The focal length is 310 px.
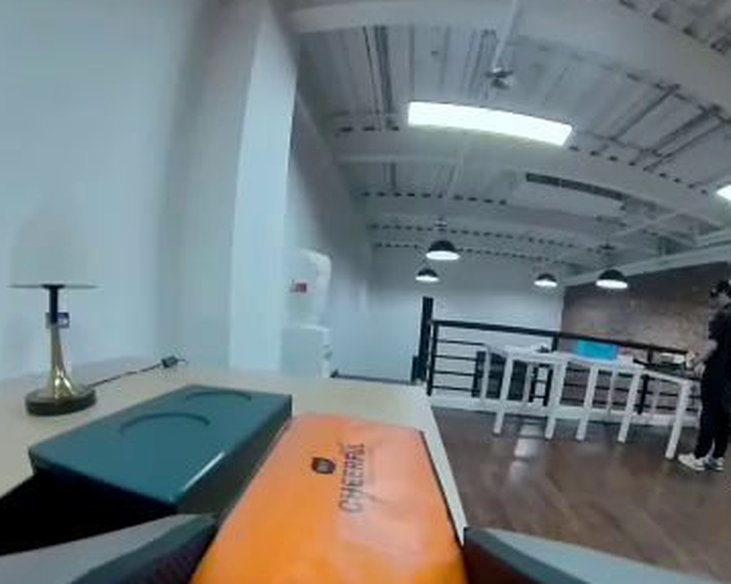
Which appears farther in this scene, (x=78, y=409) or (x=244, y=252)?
(x=244, y=252)

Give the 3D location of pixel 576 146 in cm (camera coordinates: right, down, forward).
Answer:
(209.3, -157.0, 282.5)

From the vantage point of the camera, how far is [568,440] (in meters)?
2.235

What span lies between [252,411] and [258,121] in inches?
57.90

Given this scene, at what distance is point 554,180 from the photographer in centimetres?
329.1

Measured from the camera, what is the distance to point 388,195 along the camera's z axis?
4610 millimetres

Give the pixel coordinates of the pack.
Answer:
[339, 509]

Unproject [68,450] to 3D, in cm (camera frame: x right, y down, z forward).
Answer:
(-21.9, 10.1, 14.8)

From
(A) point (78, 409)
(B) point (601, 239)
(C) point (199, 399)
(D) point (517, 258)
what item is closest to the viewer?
(C) point (199, 399)

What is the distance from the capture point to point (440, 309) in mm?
5042

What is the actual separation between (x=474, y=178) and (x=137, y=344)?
3941 mm

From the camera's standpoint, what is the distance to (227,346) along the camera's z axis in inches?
46.94

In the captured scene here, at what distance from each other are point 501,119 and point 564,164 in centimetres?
145.6

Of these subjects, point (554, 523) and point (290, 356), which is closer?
point (554, 523)

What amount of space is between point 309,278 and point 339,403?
1367 mm

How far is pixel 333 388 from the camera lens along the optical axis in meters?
0.697

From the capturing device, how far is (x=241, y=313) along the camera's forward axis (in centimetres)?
129.9

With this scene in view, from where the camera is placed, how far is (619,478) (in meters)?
1.488
